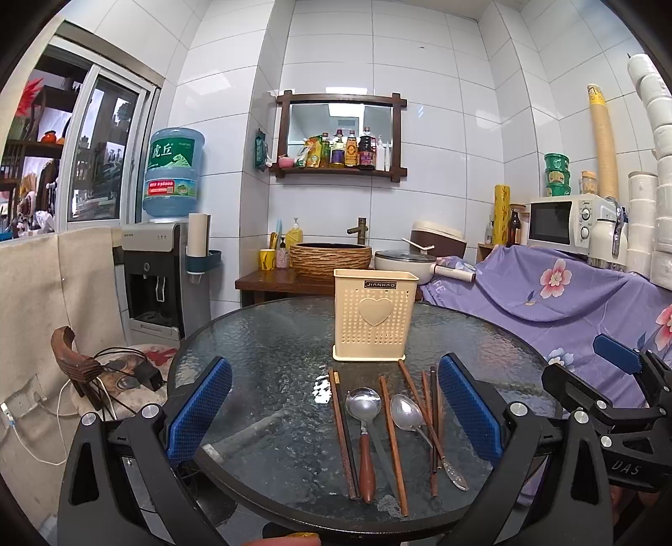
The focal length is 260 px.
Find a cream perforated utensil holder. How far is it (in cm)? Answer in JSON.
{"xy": [372, 315], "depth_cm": 42.8}
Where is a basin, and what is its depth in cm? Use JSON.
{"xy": [330, 257], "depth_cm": 104.6}
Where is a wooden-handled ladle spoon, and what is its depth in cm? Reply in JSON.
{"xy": [363, 424], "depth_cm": 28.2}
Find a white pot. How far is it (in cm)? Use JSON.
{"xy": [405, 262], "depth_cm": 101.5}
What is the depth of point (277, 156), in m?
1.348
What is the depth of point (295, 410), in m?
0.306
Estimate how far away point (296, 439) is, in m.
0.255
